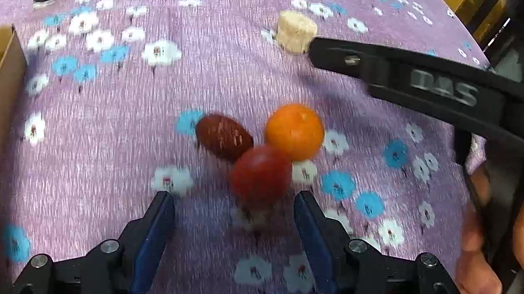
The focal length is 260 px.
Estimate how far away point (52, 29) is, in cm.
17.2
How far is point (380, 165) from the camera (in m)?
0.153
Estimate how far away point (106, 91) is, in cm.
14.9
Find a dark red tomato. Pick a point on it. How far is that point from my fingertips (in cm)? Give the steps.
Where the fingertips would meet: at (233, 196), depth ≈ 13.1 cm
Dark red tomato: at (258, 177), depth ≈ 11.3 cm
Forward = object depth - fingertip depth = 11.3 - 13.1 = -1.8 cm
Right of the fingertips ≈ 1.2 cm
Down from the fingertips ≈ -1.4 cm
Total distance = √(forward² + right² + down²) = √((-1.8)² + 1.2² + (-1.4)²) = 2.6 cm
